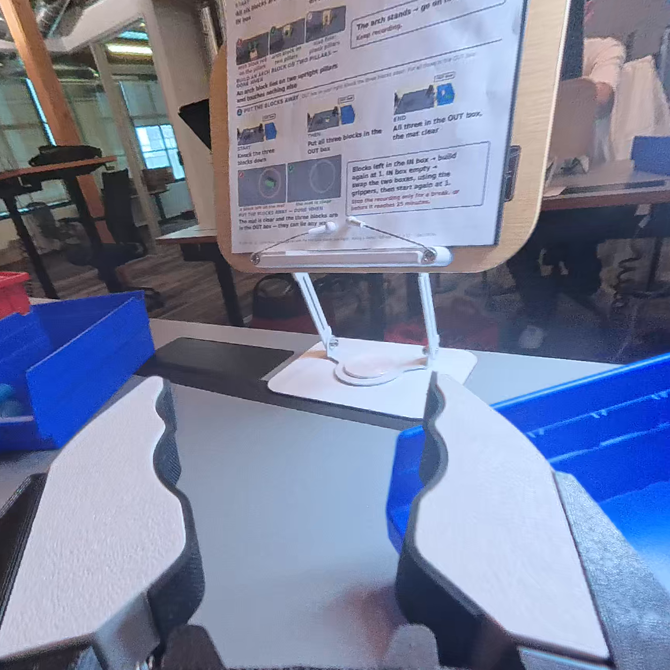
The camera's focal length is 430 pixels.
| the surface at (355, 251)/the surface at (121, 604) farther from lens | surface at (355, 251) |
| the surface at (134, 494) camera range (meters) | 0.076 |
| camera-to-surface at (540, 180) distance (meters) | 0.371 |
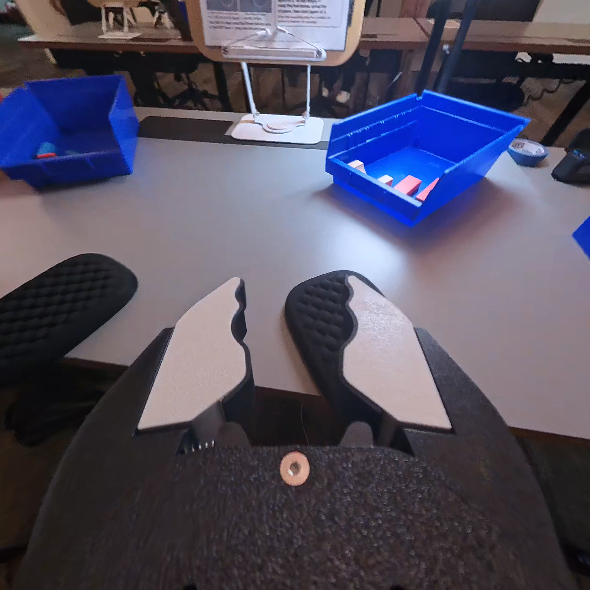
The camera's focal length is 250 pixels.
| the surface at (104, 163)/the surface at (33, 395) farther from lens | surface at (33, 395) |
| the surface at (84, 36) camera range (meters) | 1.595 |
| camera-to-surface at (387, 378) distance (meters) | 0.073 |
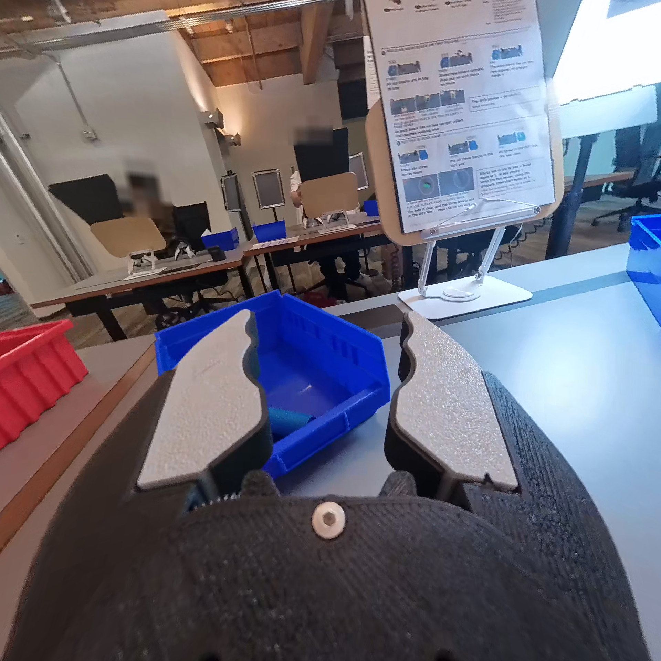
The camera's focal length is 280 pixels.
| the surface at (581, 97)/the surface at (137, 441) farther from lens | surface at (581, 97) |
| the surface at (486, 368) camera range (meters) | 0.382 |
| camera-to-surface at (196, 385) distance (meters) | 0.083 |
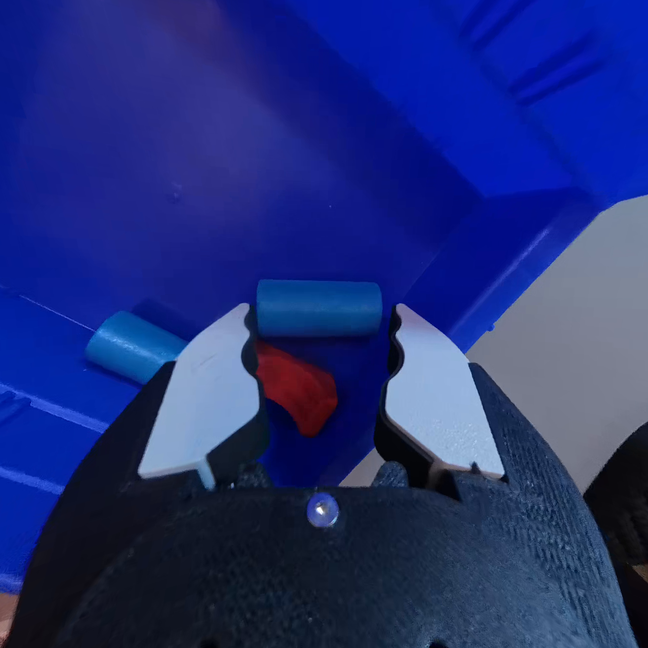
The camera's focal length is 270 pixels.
| the surface at (604, 372)/the surface at (168, 92) farther from lens | surface at (604, 372) |
| the surface at (471, 60) camera range (meters) | 0.084 |
| camera-to-surface at (222, 324) distance (meters) | 0.108 |
